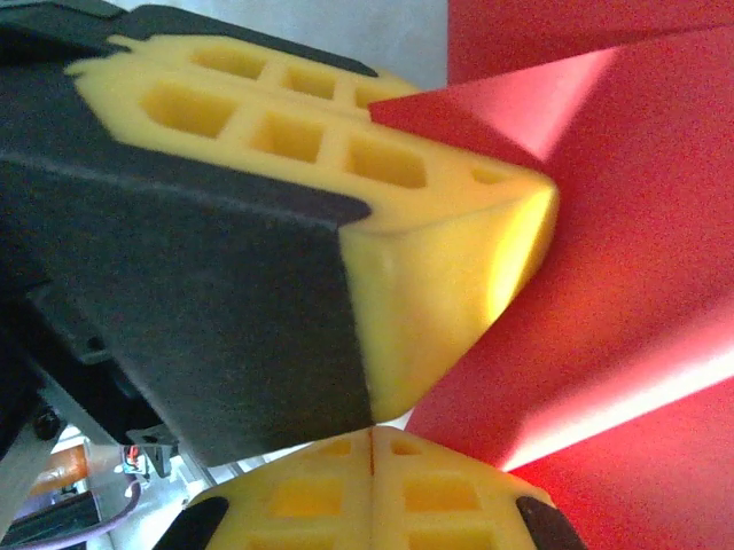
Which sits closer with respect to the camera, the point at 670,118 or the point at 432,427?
the point at 670,118

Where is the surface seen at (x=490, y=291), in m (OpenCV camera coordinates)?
(0.017, 0.002, 0.063)

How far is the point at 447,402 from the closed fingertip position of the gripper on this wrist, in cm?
2.0

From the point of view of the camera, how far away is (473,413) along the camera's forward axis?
0.081m

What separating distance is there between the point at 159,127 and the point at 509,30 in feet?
0.191

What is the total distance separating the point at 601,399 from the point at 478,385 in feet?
0.065

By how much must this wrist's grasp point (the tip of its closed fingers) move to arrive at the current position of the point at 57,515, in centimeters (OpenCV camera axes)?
(-42.2, 28.5, 51.5)

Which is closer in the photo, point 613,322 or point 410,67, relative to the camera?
point 613,322

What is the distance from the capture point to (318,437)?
6.8cm

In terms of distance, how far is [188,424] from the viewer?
64 millimetres

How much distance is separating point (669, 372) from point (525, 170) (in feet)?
0.115

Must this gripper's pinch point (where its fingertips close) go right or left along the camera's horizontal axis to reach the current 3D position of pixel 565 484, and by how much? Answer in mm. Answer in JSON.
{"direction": "right", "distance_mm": 34}

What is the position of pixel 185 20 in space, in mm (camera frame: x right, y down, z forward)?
(-30, -43, 74)

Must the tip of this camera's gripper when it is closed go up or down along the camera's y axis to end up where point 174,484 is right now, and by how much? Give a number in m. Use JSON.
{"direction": "down", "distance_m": 0.094}

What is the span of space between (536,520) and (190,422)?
4.9 cm

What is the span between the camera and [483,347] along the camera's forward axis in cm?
8.3

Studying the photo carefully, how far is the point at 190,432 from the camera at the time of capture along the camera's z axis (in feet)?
0.216

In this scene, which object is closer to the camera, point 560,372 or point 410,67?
point 560,372

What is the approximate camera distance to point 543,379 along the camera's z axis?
72mm

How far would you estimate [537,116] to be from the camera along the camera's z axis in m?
0.063

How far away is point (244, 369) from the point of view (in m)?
0.055

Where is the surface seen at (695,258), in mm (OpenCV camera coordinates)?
(43, -3, 58)

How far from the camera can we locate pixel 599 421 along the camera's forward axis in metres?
0.070

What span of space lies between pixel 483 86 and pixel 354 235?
3.4 cm
